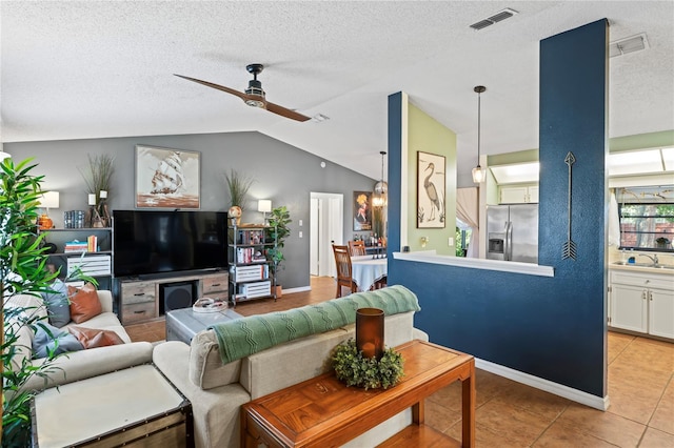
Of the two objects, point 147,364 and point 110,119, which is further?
point 110,119

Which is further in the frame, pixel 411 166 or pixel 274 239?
pixel 274 239

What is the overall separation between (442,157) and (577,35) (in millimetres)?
2030

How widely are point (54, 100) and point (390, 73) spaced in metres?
3.12

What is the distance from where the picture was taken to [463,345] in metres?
3.42

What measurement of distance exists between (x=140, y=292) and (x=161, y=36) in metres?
3.56

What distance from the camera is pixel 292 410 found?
4.57 ft

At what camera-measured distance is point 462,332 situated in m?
3.42

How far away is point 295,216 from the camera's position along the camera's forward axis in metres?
6.89

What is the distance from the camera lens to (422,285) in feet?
12.3

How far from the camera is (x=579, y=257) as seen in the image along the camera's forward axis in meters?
2.67

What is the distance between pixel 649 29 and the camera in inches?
102

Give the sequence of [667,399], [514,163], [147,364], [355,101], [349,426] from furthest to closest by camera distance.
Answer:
1. [514,163]
2. [355,101]
3. [667,399]
4. [147,364]
5. [349,426]

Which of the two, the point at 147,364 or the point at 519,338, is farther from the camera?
the point at 519,338

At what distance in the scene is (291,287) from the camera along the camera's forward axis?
685 cm

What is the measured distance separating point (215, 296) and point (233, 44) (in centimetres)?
388

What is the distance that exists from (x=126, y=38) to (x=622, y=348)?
524cm

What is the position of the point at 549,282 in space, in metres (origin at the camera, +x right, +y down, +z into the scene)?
(1.70, 0.47, 2.82)

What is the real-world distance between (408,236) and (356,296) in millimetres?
2159

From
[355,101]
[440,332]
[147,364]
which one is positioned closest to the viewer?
[147,364]

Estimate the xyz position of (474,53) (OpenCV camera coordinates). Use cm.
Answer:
(121, -150, 311)

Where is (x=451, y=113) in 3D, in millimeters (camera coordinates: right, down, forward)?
(1410, -1371, 4363)

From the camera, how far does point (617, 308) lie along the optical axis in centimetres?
414
